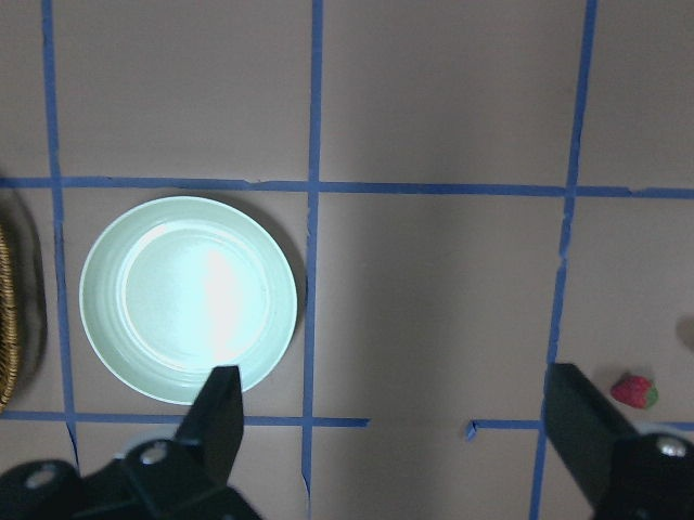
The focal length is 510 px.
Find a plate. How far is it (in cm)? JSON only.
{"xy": [189, 289], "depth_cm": 47.3}
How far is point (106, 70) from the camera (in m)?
0.430
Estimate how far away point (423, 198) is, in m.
0.488
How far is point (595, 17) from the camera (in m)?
0.471
